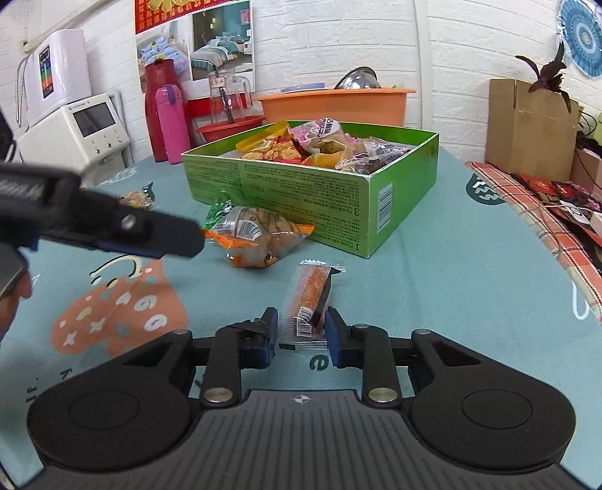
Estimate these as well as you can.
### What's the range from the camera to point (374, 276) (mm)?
202

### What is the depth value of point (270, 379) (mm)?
139

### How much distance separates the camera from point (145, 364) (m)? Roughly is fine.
0.07

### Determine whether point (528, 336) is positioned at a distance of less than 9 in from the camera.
yes

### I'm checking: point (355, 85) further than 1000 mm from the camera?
no

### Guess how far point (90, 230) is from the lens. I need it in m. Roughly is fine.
0.08

